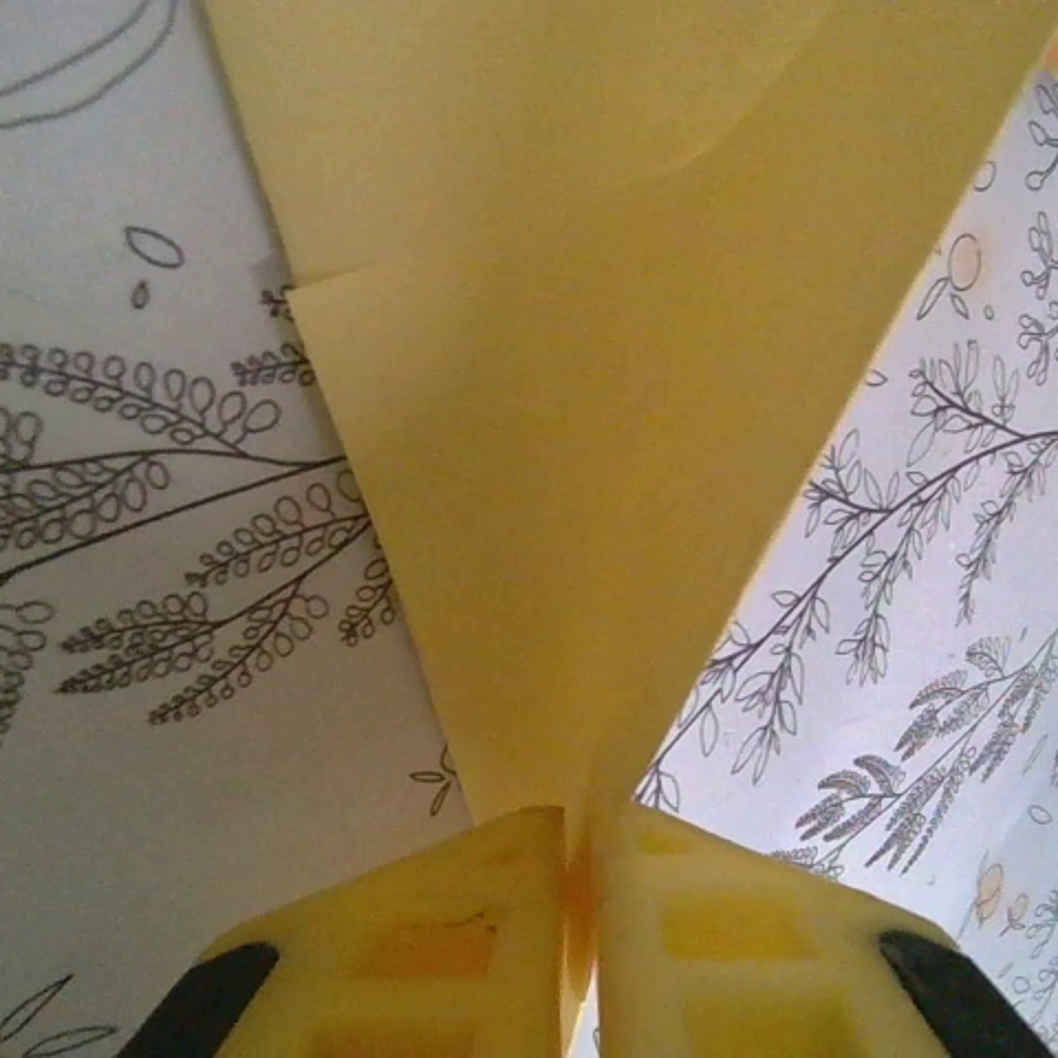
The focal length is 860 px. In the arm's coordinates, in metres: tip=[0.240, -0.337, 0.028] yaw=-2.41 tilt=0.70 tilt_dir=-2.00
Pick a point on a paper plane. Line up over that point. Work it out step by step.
Paper plane: pixel (600, 417)
Spot straight below the gripper: (520, 804)
Gap right in the picture ≈ 0.006 m
Gap up in the picture ≈ 0.046 m
Picture right, in the arm's axes = (cos(yaw), sin(yaw)) = (cos(-2.41), sin(-2.41)) = (-0.744, -0.668)
Picture up, in the arm's axes = (-sin(yaw), cos(yaw)) = (0.668, -0.744)
Move = gap right × picture right + gap up × picture up = 0.006 × (-0.744, -0.668) + 0.046 × (0.668, -0.744) = (0.026, -0.038) m
Goal = tip + move = (0.240, -0.337) + (0.026, -0.038) = (0.266, -0.375) m
Length of the move = √(0.026² + (-0.038)²) = 0.046 m
Lined up before moving (within 0.02 m)? 0.046 ≥ 0.02, so no
